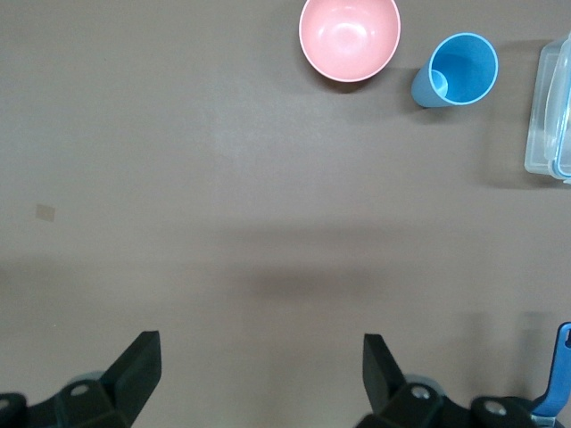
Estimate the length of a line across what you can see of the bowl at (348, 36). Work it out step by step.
Physical size ≈ 13.3 cm
Edge pixels: (300, 41), (398, 41)
Apparent size = 398 - 300 = 98 px
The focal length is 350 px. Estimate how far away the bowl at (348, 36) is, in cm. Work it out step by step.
Distance = focal length × physical size / apparent size = 350 × 13.3 / 98 = 47.5 cm
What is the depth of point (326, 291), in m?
0.567
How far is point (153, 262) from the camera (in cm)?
56.5
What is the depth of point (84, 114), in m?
0.534
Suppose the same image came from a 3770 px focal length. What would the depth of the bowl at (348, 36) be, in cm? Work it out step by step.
Distance = focal length × physical size / apparent size = 3770 × 13.3 / 98 = 511.6 cm
